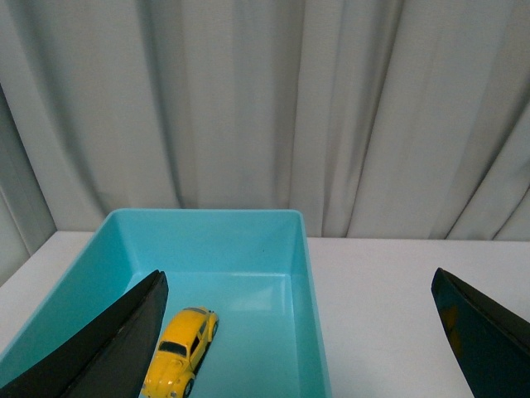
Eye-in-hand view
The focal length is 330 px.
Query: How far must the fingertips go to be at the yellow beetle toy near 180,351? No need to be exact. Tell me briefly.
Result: 258 mm, roughly.
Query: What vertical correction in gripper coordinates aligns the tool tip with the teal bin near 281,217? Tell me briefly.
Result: You'd move 156 mm down.
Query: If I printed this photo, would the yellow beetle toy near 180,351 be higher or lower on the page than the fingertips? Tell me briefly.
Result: In the photo, the yellow beetle toy near 180,351 appears lower than the fingertips.
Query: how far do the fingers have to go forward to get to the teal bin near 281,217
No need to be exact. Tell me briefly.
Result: 277 mm or so.
